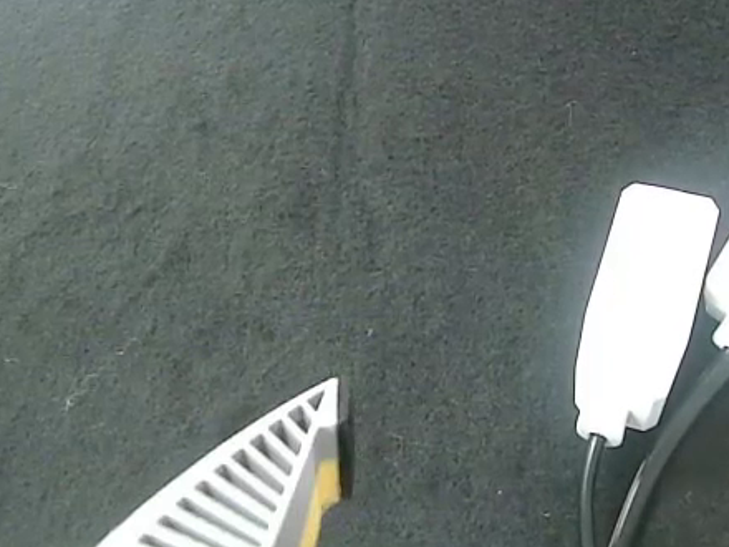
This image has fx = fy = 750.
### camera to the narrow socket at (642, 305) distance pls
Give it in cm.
16.3 cm.

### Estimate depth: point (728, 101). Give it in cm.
21.2 cm.

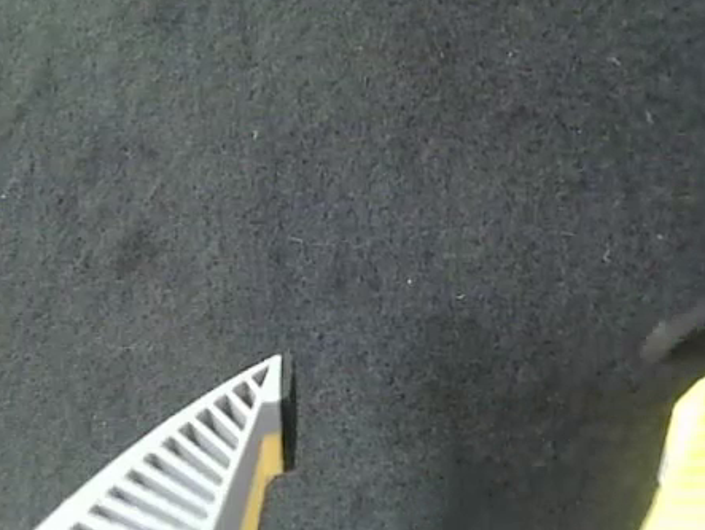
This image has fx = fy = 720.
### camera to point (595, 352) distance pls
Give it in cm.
14.9 cm.

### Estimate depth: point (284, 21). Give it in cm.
18.9 cm.

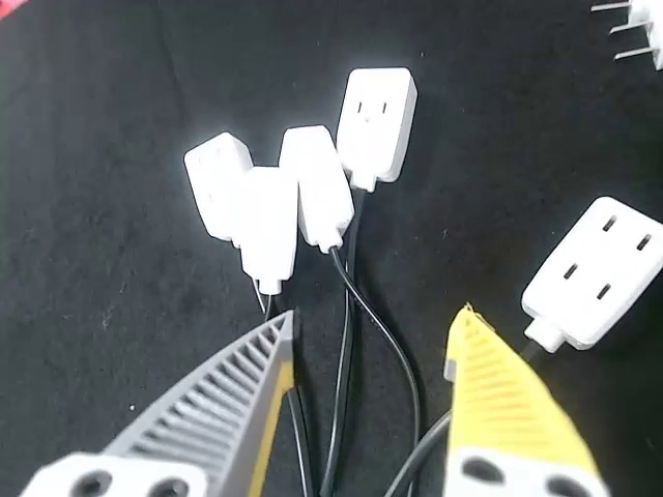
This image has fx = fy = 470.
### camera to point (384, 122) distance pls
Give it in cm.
21.2 cm.

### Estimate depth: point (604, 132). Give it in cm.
19.6 cm.

